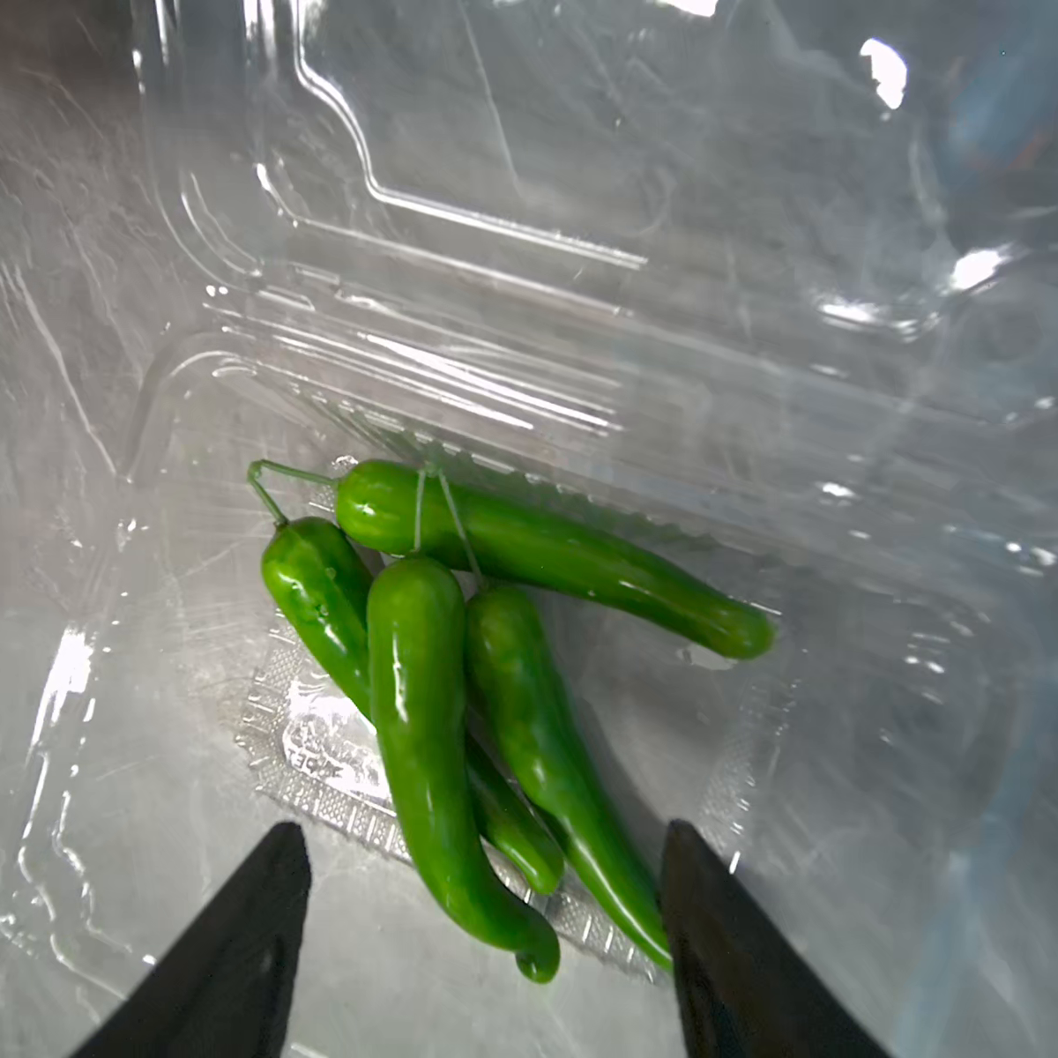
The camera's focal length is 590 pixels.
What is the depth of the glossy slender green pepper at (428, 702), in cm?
13.4
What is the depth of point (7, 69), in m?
0.198
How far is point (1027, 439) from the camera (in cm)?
14.5
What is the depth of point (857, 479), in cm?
15.1
